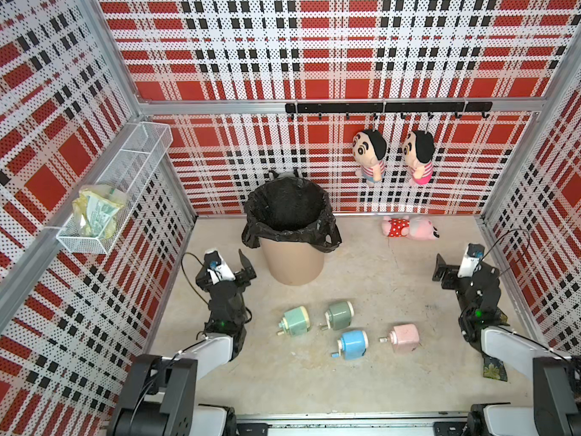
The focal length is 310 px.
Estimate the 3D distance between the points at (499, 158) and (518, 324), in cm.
55.6
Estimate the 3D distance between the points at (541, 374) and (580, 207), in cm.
58.2
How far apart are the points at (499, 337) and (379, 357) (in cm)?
36.5
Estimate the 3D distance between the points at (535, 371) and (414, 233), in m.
0.681
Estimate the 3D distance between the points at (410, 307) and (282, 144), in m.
0.676
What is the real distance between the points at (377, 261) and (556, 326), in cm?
56.1
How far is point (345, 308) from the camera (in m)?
0.899
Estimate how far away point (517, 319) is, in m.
0.965
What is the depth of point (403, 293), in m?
1.020
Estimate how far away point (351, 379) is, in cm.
84.7
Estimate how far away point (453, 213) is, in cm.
127.1
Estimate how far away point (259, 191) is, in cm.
91.1
